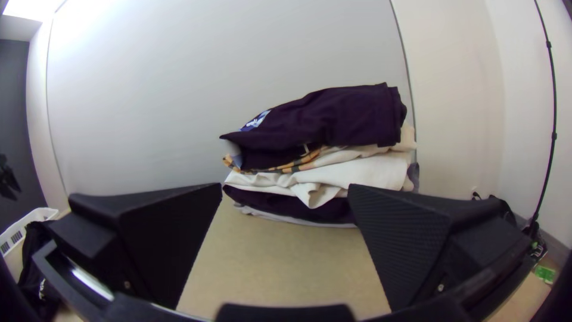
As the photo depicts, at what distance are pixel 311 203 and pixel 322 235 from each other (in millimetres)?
59

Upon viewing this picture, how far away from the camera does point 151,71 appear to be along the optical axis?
1.965ft

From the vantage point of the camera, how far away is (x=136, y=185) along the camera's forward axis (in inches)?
25.94

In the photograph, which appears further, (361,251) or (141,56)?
(141,56)

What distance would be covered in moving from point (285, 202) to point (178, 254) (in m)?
0.277

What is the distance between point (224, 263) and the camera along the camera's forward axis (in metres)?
0.254

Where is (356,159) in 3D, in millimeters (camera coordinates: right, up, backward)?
(97, -31, -270)

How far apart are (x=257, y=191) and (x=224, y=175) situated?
14.83 inches

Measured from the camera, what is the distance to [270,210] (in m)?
0.349

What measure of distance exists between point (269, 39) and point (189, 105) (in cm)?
34.9

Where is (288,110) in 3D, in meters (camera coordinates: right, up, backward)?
(0.004, 0.049, -0.382)

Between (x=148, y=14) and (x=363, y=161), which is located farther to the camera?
(x=148, y=14)

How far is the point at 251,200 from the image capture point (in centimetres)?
36.1

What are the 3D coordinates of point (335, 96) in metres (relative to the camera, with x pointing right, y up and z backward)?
(0.078, 0.063, -0.314)

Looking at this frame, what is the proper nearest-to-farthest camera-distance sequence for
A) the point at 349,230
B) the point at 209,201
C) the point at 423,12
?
the point at 209,201, the point at 349,230, the point at 423,12

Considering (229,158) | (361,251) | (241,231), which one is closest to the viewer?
(361,251)

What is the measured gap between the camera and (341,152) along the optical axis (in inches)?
10.80

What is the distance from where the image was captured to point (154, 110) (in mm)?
623

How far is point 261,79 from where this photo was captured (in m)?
0.642

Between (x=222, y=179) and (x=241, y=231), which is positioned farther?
(x=222, y=179)

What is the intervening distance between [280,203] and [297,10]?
61.4 centimetres

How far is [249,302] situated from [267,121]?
291 millimetres

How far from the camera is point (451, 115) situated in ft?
1.831
